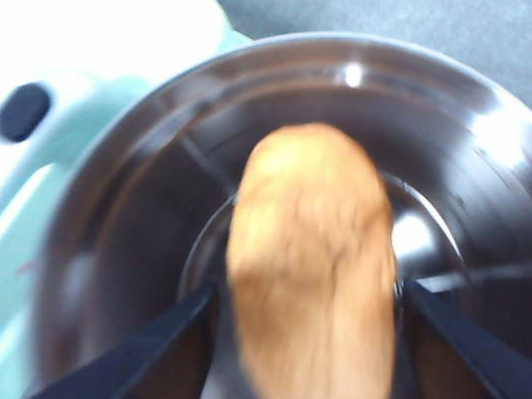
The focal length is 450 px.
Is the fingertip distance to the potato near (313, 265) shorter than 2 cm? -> yes
